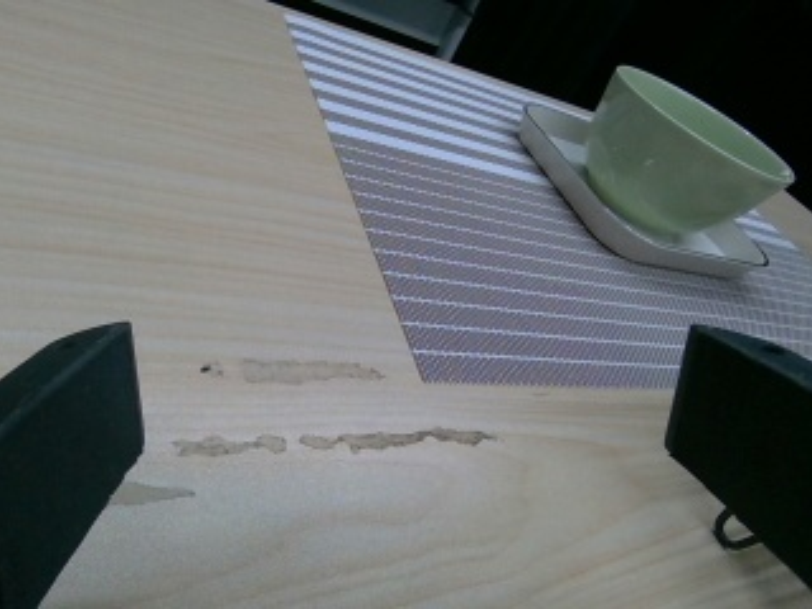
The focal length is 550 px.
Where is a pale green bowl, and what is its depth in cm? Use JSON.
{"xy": [681, 171], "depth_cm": 30.1}
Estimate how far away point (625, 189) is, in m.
0.324
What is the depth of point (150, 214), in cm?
18.9
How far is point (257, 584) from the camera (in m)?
0.121
